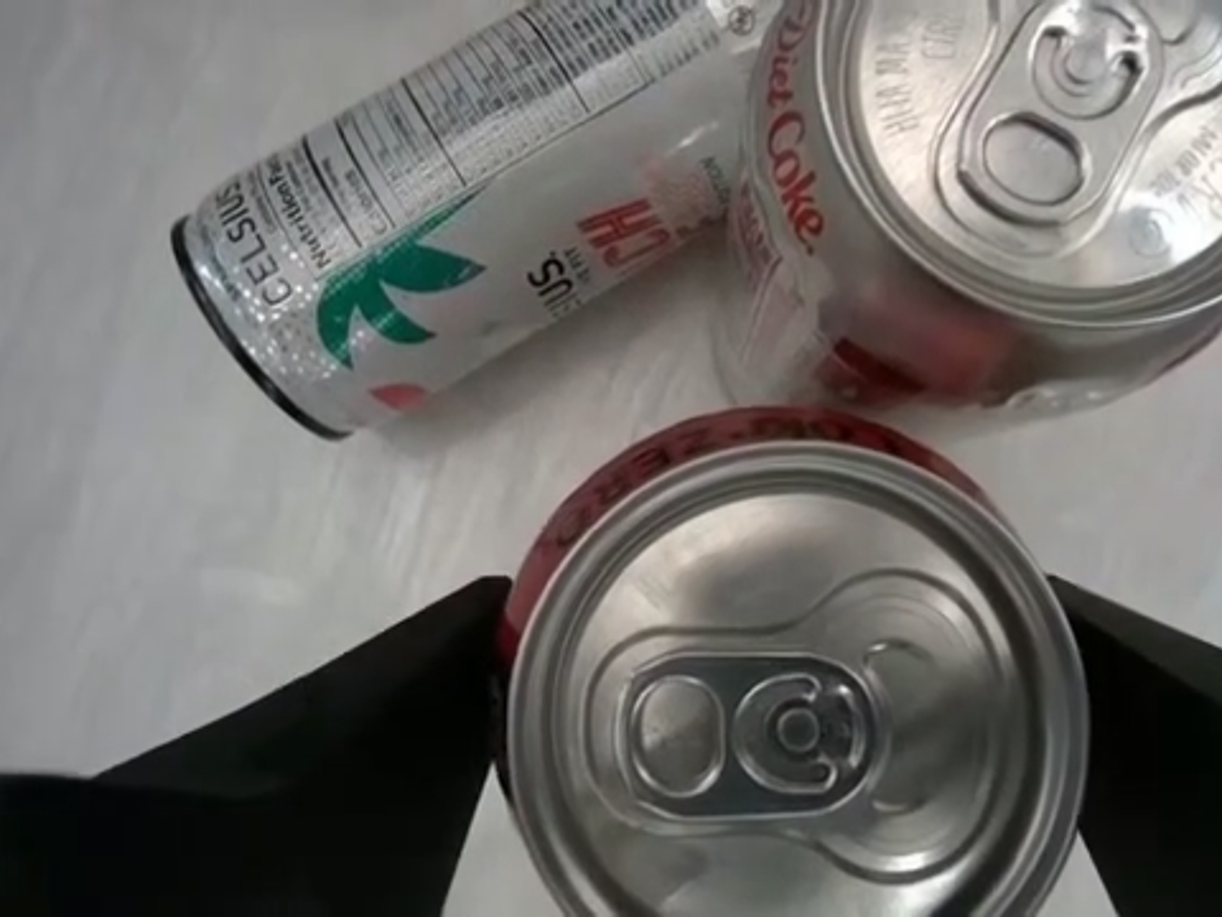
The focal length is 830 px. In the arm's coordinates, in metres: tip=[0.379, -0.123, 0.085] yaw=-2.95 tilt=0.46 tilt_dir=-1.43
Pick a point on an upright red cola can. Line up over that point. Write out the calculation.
Upright red cola can: pixel (795, 689)
Where the gripper would land: (753, 609)
Gap right in the image ≈ 0.001 m
Gap up in the image ≈ -0.006 m
Image right, in the arm's axes = (cos(yaw), sin(yaw)) = (cos(-2.95), sin(-2.95)) = (-0.982, -0.190)
Image up, in the arm's axes = (-sin(yaw), cos(yaw)) = (0.190, -0.982)
Move = gap right * image right + gap up * image up = 0.001 * (-0.982, -0.190) + (-0.006) * (0.190, -0.982) = (-0.002, 0.006) m
Goal = tip + move = (0.379, -0.123) + (-0.002, 0.006) = (0.377, -0.117) m
Length of the move = sqrt((-0.002)^2 + 0.006^2) = 0.006 m
Lined up to begin with (within 0.02 m)? 0.006 < 0.02, so yes
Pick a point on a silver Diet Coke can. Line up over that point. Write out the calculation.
Silver Diet Coke can: pixel (1052, 177)
Where the gripper would land: (753, 609)
Gap right in the image ≈ 0.027 m
Gap up in the image ≈ 0.044 m
Image right, in the arm's axes = (cos(yaw), sin(yaw)) = (cos(-2.95), sin(-2.95)) = (-0.982, -0.190)
Image up, in the arm's axes = (-sin(yaw), cos(yaw)) = (0.190, -0.982)
Move = gap right * image right + gap up * image up = 0.027 * (-0.982, -0.190) + 0.044 * (0.190, -0.982) = (-0.018, -0.048) m
Goal = tip + move = (0.379, -0.123) + (-0.018, -0.048) = (0.361, -0.171) m
Length of the move = sqrt((-0.018)^2 + (-0.048)^2) = 0.051 m
Lined up to begin with (within 0.02 m)? 0.051 >= 0.02, so no
